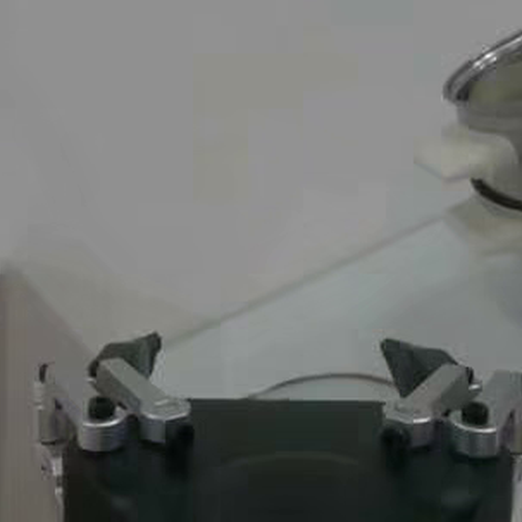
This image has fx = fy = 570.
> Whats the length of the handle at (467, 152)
6.7 cm
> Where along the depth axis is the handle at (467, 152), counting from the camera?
36.9 cm
